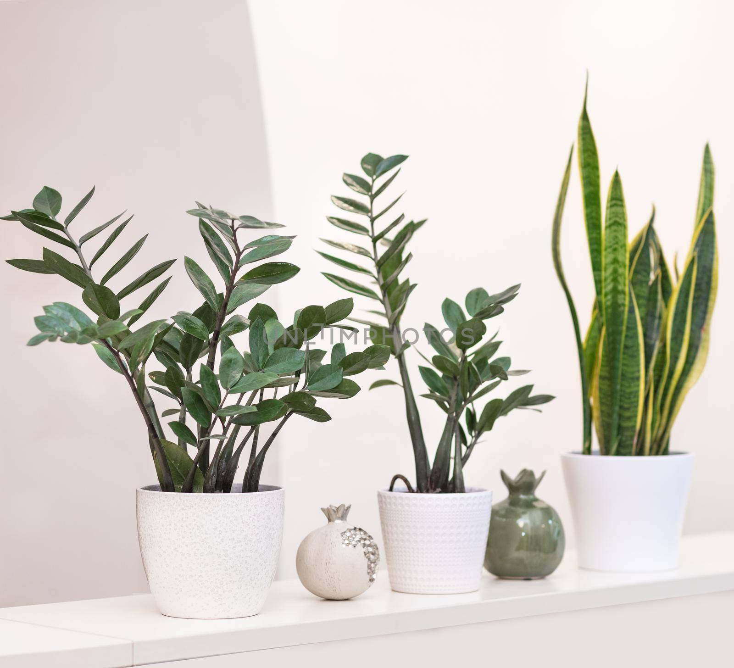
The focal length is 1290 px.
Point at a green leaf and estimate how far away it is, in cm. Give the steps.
Pixel: (614, 299)
Edge pixels: (612, 449), (616, 172)
Apparent size = √((616 - 612)² + (449 - 172)²) = 277 px
Actual size ≈ 37.5 cm
Depth = focal length · actual size / apparent size = 1290 · 37.5 / 277 = 174.6 cm
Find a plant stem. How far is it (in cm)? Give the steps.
Pixel: (404, 373)
Edge pixels: (374, 177), (426, 490)
Apparent size = √((426 - 374)² + (490 - 177)²) = 317 px
Actual size ≈ 39.8 cm
Depth = focal length · actual size / apparent size = 1290 · 39.8 / 317 = 162.0 cm
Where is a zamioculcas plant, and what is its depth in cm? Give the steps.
Pixel: (200, 343)
Edge pixels: (7, 216), (326, 419)
Apparent size = √((326 - 7)² + (419 - 216)²) = 378 px
Actual size ≈ 41.8 cm
Depth = focal length · actual size / apparent size = 1290 · 41.8 / 378 = 142.7 cm
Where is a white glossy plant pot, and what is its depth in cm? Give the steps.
Pixel: (210, 549)
Edge pixels: (141, 550), (279, 548)
Apparent size = √((279 - 141)² + (550 - 548)²) = 138 px
Actual size ≈ 15.0 cm
Depth = focal length · actual size / apparent size = 1290 · 15.0 / 138 = 140.2 cm
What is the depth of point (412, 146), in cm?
211.8
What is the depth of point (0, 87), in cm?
176.5
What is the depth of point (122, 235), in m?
1.858
